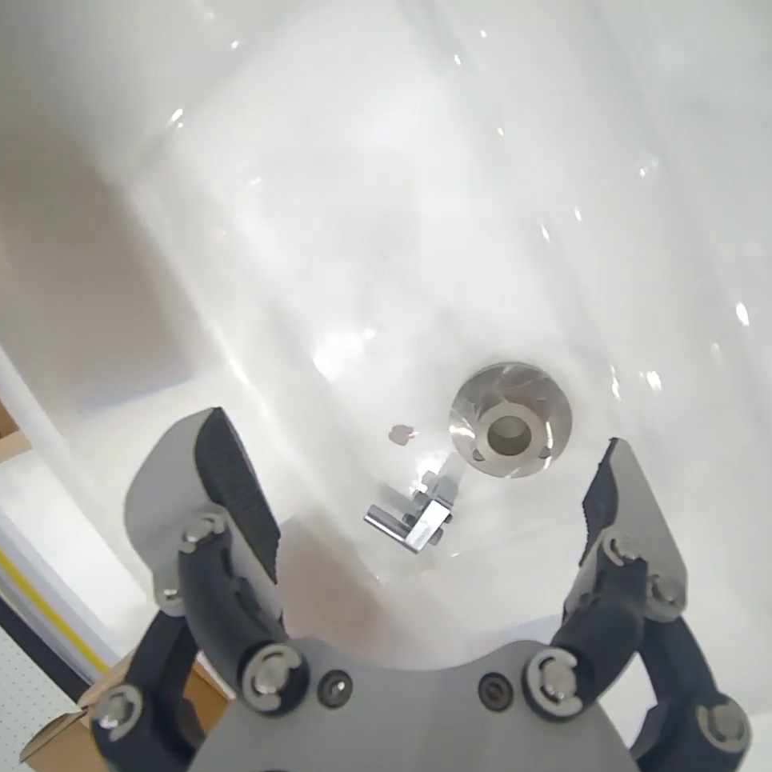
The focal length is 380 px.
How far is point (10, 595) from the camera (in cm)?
143.4
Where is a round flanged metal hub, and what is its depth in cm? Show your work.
Location: (510, 421)
Opposite edges: (468, 463), (552, 379)
Size in the image = sqrt((552 - 468)**2 + (463 - 379)**2) = 119 px
Actual size ~ 5.4 cm
Distance = focal length * actual size / size in the image = 380 * 5.4 / 119 = 17.2 cm
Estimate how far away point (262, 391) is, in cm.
20.9
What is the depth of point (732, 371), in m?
0.157
